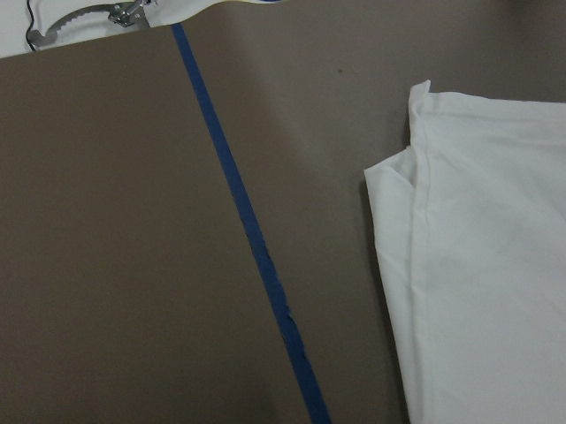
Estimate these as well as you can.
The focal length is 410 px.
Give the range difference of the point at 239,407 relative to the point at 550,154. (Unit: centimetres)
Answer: Around -9.5 cm
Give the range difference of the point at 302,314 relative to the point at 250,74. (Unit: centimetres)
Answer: Around -11.0 cm
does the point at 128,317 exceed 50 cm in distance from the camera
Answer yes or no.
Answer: No
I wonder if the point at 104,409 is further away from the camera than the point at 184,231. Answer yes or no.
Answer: No
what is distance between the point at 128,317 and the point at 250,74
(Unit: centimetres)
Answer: Around 22.2 cm
